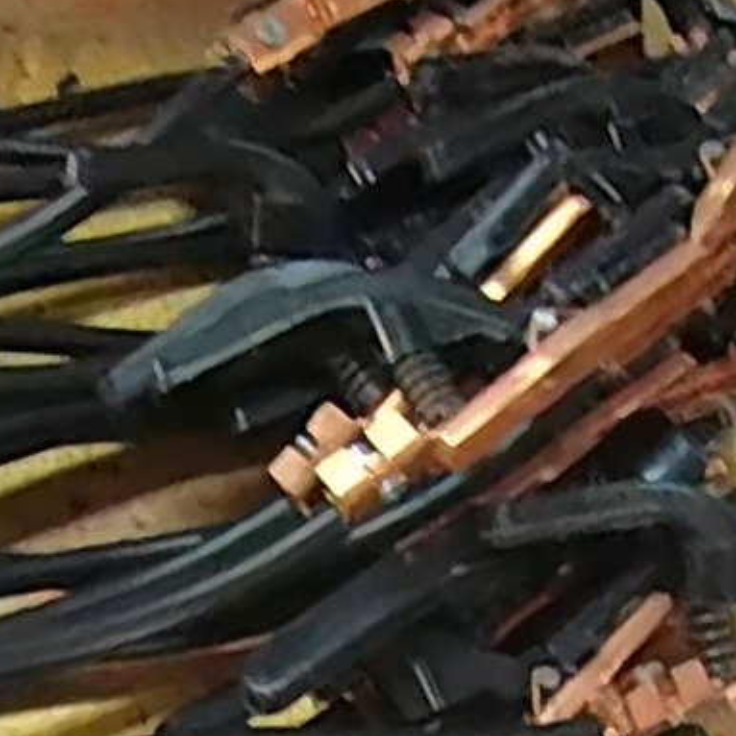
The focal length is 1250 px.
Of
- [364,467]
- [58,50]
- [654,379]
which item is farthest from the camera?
[58,50]

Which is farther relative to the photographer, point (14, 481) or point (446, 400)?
point (14, 481)

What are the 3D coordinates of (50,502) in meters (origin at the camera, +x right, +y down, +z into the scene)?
(-0.084, 0.036, 0.329)

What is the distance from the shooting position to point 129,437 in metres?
0.343

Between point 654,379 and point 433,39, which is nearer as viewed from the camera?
point 654,379

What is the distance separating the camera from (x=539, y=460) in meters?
0.313

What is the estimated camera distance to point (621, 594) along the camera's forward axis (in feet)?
0.925

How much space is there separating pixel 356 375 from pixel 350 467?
39mm

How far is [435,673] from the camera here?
0.273m

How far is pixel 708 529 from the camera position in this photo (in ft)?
0.908

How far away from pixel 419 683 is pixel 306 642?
0.031 metres

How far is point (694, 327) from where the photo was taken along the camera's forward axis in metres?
0.352

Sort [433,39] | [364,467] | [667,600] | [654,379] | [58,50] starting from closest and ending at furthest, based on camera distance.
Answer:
[364,467], [667,600], [654,379], [433,39], [58,50]

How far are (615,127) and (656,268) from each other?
0.252 ft

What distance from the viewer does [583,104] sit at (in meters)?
0.327

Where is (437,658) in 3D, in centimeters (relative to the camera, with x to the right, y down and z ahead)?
(1.5, 6.4, 27.4)

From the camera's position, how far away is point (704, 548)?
27.6 cm

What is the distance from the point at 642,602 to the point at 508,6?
18.9 cm

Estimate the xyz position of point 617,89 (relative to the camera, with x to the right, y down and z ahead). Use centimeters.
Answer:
(6.4, -7.1, 32.9)

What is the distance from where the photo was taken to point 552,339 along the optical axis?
26.1 centimetres

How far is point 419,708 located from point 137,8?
26.3 cm

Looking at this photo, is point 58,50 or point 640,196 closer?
point 640,196

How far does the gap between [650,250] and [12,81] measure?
233mm
